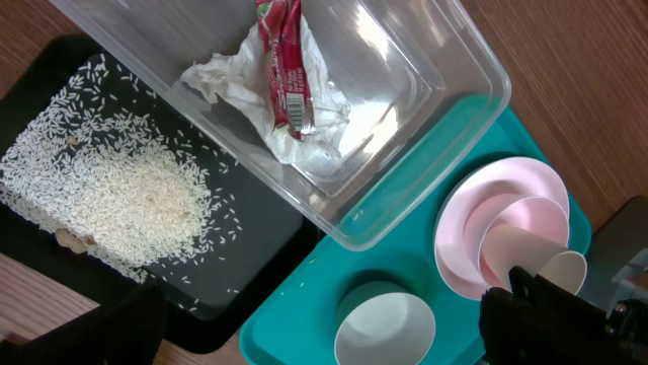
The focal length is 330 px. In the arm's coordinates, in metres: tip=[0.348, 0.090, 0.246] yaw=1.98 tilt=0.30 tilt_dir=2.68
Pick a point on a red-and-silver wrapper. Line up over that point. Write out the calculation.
Red-and-silver wrapper: at (284, 70)
Spot straight below the gripper: (269, 159)
Error right in the picture ~ 0.013 m
Error up in the picture ~ 0.076 m
Picture right, in the arm's axes = (cos(yaw), sin(yaw)) = (cos(1.98), sin(1.98)) = (-0.398, 0.917)
Picture up, in the arm's axes = (-sin(yaw), cos(yaw)) = (-0.917, -0.398)
Move = error right * picture right + error up * picture up = 0.013 * (-0.398, 0.917) + 0.076 * (-0.917, -0.398) = (-0.075, -0.018) m
Goal = tip + move = (0.348, 0.090) + (-0.075, -0.018) = (0.273, 0.072) m
Distance to move = sqrt((-0.075)**2 + (-0.018)**2) = 0.077 m
Lined up before the move (within 0.02 m)? 0.077 >= 0.02, so no
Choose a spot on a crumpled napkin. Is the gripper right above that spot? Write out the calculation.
Crumpled napkin: at (243, 82)
Spot straight below the gripper: (269, 159)
Error right in the picture ~ -0.021 m
Error up in the picture ~ 0.066 m
Picture right, in the arm's axes = (cos(yaw), sin(yaw)) = (cos(1.98), sin(1.98)) = (-0.398, 0.917)
Picture up, in the arm's axes = (-sin(yaw), cos(yaw)) = (-0.917, -0.398)
Move = error right * picture right + error up * picture up = -0.021 * (-0.398, 0.917) + 0.066 * (-0.917, -0.398) = (-0.052, -0.046) m
Goal = tip + move = (0.348, 0.090) + (-0.052, -0.046) = (0.296, 0.044) m
Distance to move = sqrt((-0.052)**2 + (-0.046)**2) = 0.069 m
Lined up (within 0.02 m)? 0.069 >= 0.02, so no
